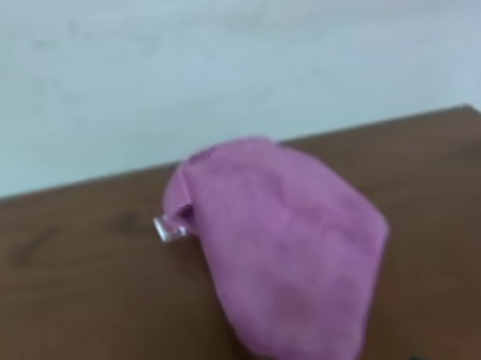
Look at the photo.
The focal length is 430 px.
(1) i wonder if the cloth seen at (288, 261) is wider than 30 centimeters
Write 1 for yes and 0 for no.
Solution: 0
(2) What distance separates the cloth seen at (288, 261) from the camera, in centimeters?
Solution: About 34.2 centimeters from the camera.
